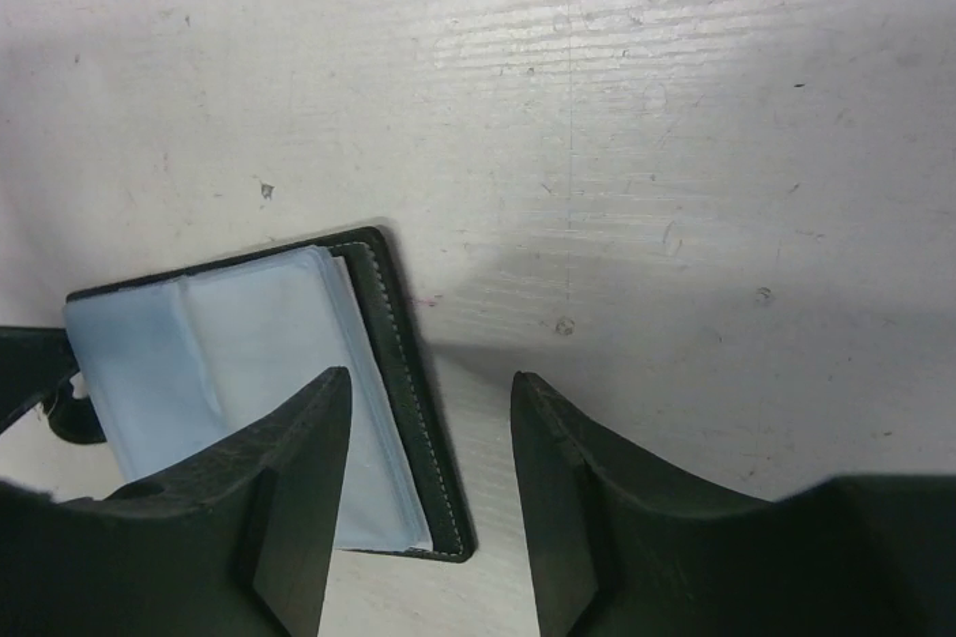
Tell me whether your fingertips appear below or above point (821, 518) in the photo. above
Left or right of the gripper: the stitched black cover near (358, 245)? left
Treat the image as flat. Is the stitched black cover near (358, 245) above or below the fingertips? above
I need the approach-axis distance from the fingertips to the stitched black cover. 0.033 m
